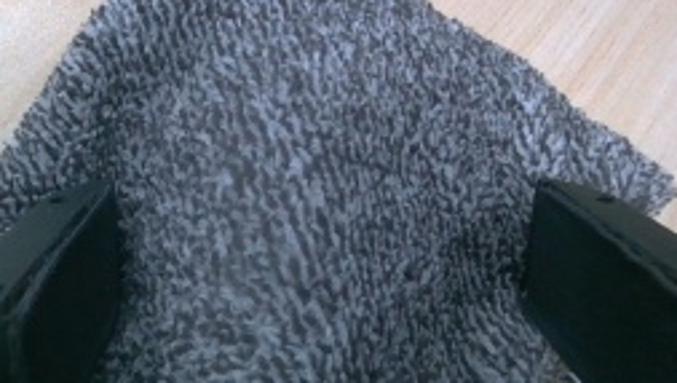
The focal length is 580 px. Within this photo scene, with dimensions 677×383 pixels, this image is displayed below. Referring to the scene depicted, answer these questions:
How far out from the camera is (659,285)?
0.234 feet

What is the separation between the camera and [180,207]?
0.096m

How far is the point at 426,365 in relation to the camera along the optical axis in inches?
3.64

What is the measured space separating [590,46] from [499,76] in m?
0.059

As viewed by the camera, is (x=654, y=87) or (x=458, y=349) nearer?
(x=458, y=349)

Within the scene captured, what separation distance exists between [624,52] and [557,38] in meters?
0.018

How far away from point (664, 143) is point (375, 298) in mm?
92

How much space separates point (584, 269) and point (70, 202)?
0.240ft

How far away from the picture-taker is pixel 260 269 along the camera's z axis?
9.3 centimetres

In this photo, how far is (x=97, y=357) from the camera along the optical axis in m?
0.079

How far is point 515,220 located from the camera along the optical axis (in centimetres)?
10.1

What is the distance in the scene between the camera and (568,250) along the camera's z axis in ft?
0.287

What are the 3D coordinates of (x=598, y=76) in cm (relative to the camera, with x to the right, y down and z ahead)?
(6.3, -2.8, 15.1)

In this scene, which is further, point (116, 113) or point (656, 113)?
point (656, 113)

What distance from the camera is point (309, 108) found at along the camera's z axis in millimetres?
104

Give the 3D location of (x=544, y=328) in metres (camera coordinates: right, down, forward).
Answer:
(0.031, 0.021, 0.093)

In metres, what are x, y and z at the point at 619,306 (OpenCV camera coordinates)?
(0.035, 0.014, 0.078)

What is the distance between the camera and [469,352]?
3.72 inches

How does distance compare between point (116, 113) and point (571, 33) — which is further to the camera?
point (571, 33)

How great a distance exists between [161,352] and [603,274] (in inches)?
2.47

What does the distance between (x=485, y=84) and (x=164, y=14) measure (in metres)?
0.060
